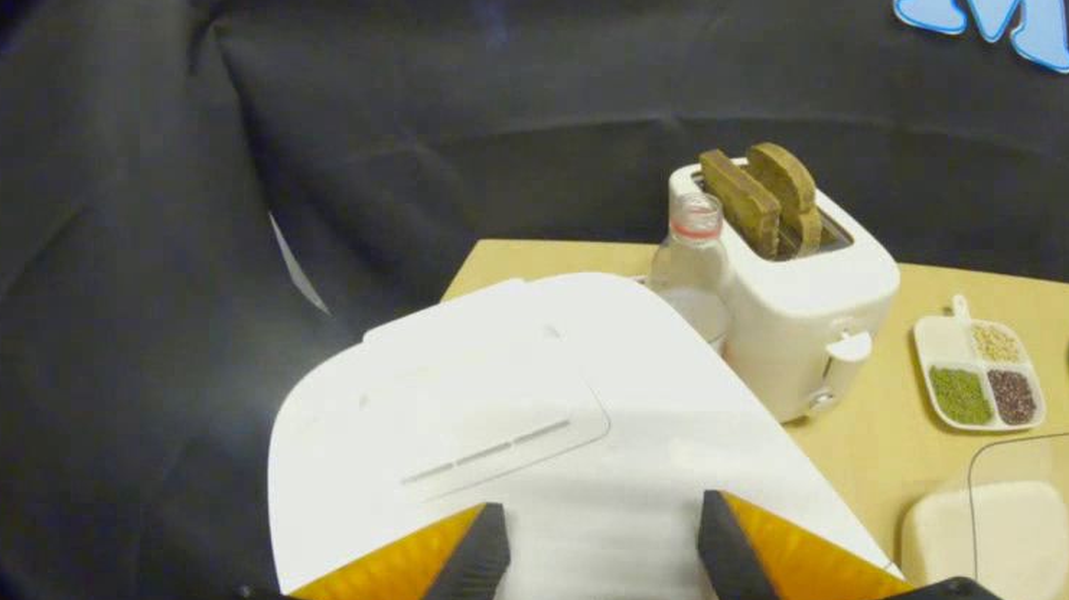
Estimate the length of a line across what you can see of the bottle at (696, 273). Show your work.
True span ≈ 6.7 cm
Opposite edges: (648, 276), (724, 272)
Apparent span = sqrt((724 - 648)^2 + (276 - 272)^2) = 76 px
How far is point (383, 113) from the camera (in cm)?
54.5
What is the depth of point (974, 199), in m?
0.55
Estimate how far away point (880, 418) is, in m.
0.42
